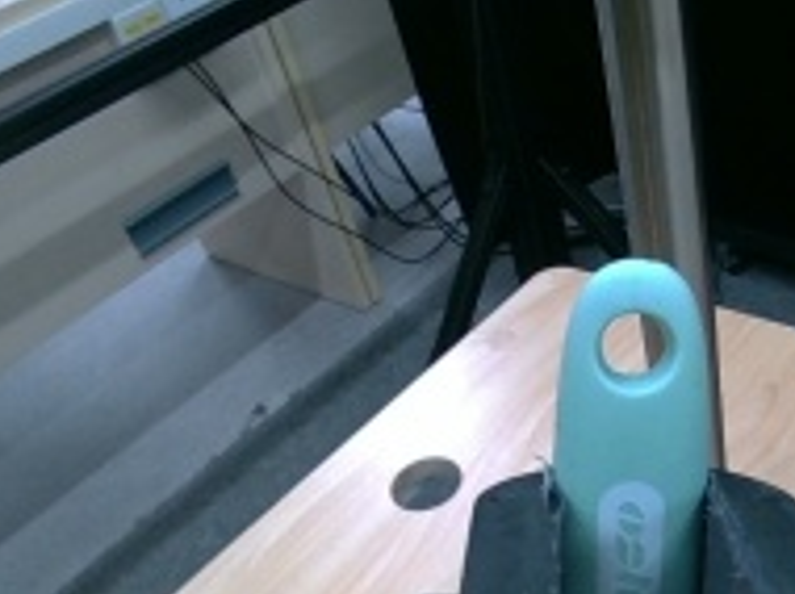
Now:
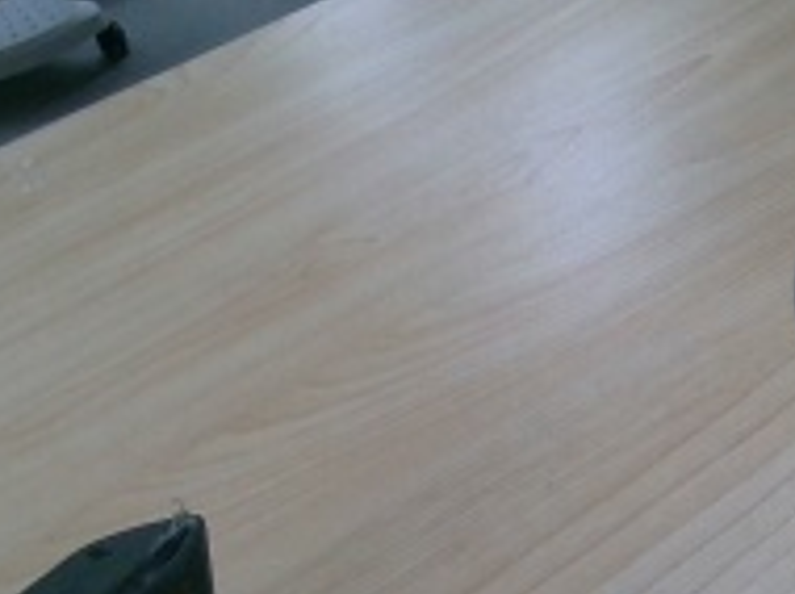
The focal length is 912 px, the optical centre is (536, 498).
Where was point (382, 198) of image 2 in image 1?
out of view
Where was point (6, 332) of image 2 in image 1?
out of view
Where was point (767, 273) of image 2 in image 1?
out of view
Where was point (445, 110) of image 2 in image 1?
out of view
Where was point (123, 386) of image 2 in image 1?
out of view
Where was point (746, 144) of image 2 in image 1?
out of view
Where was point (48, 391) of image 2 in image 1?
out of view
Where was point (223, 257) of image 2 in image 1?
out of view
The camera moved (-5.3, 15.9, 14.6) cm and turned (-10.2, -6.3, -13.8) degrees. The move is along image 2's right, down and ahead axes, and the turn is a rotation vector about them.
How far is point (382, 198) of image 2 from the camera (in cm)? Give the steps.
In image 1: out of view, so can't triangulate
Estimated depth ≈ 35.8 cm
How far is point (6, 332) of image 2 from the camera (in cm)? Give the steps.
In image 1: out of view, so can't triangulate
Estimated depth ≈ 33.7 cm
